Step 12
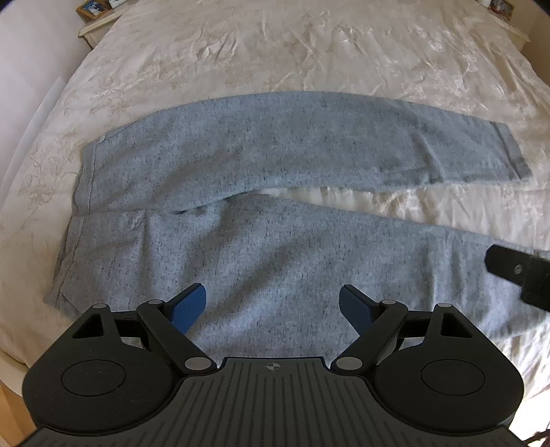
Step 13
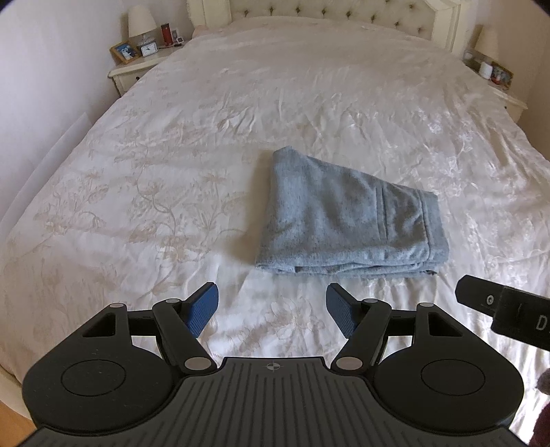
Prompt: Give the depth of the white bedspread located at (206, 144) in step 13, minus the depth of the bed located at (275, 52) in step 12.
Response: 11.3 cm.

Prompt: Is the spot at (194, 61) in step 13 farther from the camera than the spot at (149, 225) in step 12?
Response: Yes.

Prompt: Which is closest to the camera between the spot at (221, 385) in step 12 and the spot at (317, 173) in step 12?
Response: The spot at (221, 385) in step 12.

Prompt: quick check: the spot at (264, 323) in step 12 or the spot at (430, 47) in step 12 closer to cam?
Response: The spot at (264, 323) in step 12.

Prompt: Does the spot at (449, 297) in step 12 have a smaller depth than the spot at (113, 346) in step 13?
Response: No.

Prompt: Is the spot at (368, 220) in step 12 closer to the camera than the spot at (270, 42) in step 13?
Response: Yes.

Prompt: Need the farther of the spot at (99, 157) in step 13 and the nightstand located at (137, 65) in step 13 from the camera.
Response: The nightstand located at (137, 65) in step 13.

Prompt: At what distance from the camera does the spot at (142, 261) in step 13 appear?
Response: 36.7 cm.

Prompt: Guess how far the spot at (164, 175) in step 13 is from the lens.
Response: 46.8 cm.

